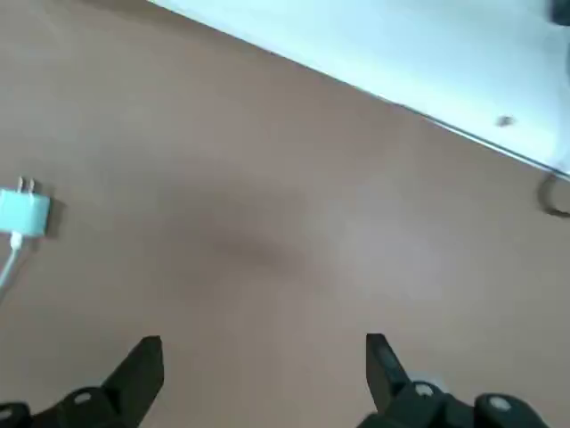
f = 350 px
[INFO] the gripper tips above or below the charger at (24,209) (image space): Below.
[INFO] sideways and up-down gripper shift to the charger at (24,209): Left by 0.271 meters and up by 0.037 meters.
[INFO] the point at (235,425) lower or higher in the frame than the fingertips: Lower.
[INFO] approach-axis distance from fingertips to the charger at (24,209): 0.213 meters.
